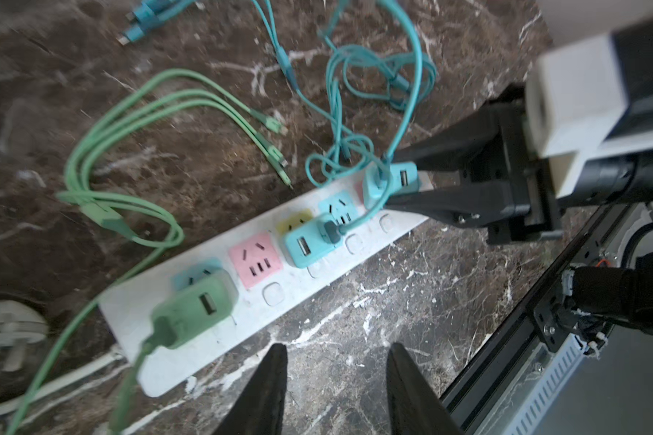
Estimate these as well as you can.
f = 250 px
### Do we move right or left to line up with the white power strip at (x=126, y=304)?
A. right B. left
B

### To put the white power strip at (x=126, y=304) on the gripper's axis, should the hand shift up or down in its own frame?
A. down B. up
A

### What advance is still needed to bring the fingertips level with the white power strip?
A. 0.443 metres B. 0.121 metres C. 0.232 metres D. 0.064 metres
D

